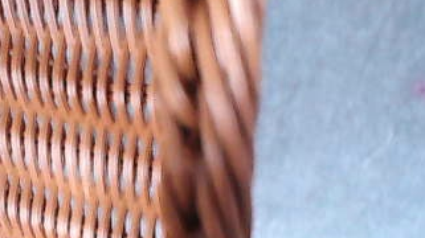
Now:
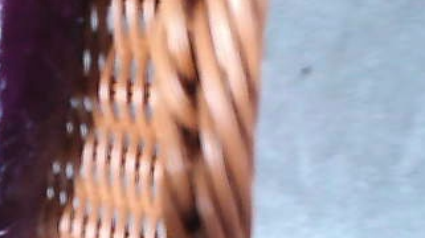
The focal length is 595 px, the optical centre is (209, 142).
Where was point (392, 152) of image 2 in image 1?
hidden
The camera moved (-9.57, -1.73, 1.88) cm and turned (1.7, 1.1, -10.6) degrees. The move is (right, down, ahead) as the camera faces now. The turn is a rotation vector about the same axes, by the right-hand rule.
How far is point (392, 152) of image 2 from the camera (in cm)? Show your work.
Match in image 1: hidden, so can't triangulate
Estimated depth ≈ 30.2 cm
